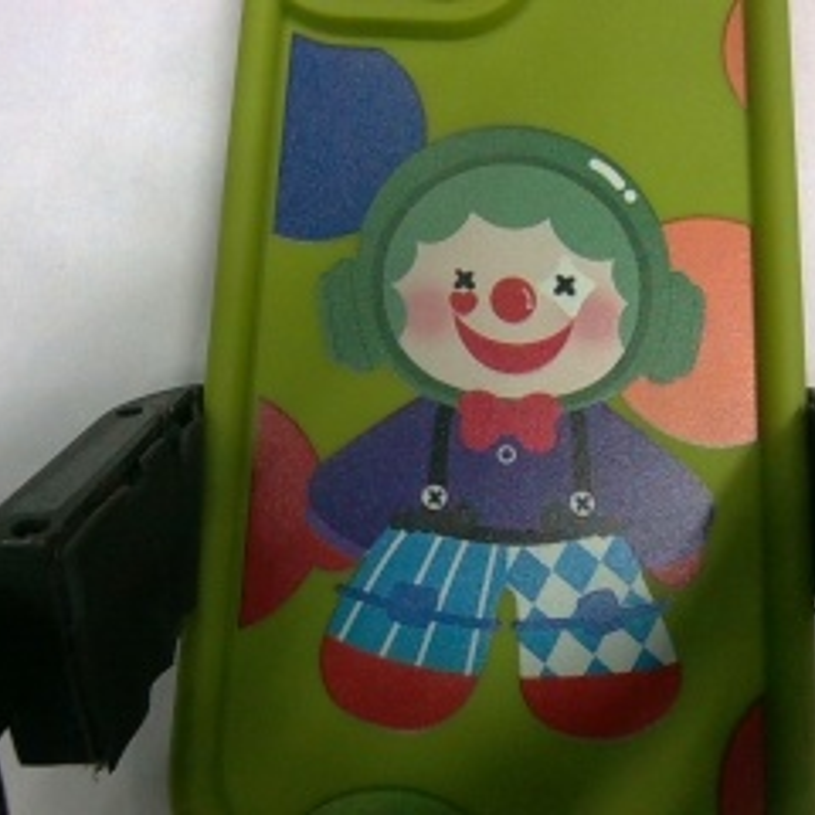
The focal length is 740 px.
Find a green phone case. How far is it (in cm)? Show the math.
Location: (500, 629)
Opposite edges: (208, 407), (799, 407)
Size in pixels = 799 - 208 = 591 px
True size: about 6.8 cm
Depth = focal length * true size / size in pixels = 740 * 6.8 / 591 = 8.5 cm
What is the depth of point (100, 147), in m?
0.112
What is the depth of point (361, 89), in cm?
9.2
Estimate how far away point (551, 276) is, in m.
0.088
